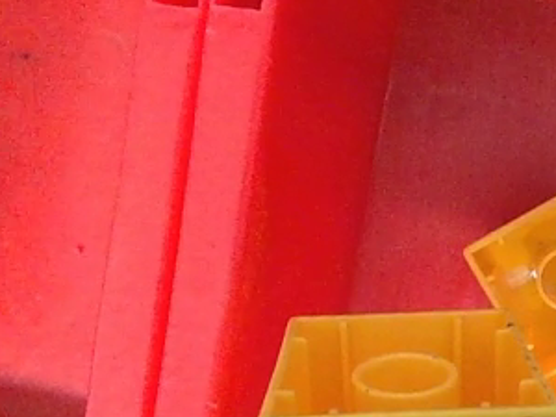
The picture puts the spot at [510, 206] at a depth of 161 millimetres.
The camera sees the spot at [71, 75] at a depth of 195 millimetres.
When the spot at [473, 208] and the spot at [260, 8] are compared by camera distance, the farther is the spot at [473, 208].
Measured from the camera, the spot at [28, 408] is 203 millimetres away.
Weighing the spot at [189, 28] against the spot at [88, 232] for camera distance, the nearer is the spot at [189, 28].
